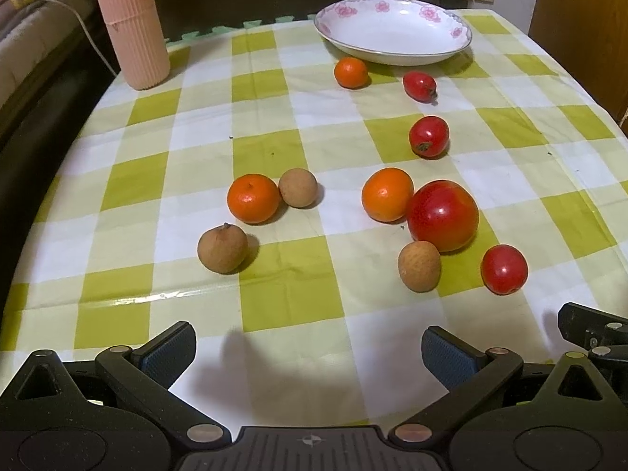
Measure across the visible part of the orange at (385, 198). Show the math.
True size ~ 3.6 cm
Edge pixels: (377, 221), (396, 168)
Apparent size = sqrt((396 - 377)**2 + (221 - 168)**2) = 56 px
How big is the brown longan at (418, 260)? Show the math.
True size ~ 2.9 cm
Edge pixels: (416, 241), (423, 292)
Apparent size = sqrt((423 - 416)**2 + (292 - 241)**2) = 51 px
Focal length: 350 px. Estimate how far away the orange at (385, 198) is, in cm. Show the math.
Depth = focal length * true size / apparent size = 350 * 3.6 / 56 = 22.5 cm
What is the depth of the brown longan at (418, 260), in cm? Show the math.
Depth = focal length * true size / apparent size = 350 * 2.9 / 51 = 19.9 cm
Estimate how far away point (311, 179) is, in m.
0.227
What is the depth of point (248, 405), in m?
0.164
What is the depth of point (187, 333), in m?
0.130
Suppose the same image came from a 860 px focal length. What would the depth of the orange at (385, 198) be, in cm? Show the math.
Depth = focal length * true size / apparent size = 860 * 3.6 / 56 = 55.3 cm
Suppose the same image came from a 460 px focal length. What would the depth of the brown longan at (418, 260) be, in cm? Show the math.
Depth = focal length * true size / apparent size = 460 * 2.9 / 51 = 26.2 cm
